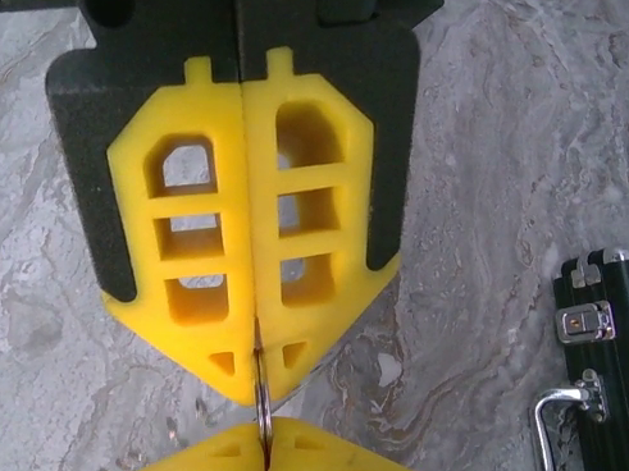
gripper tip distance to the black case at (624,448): 334 millimeters.
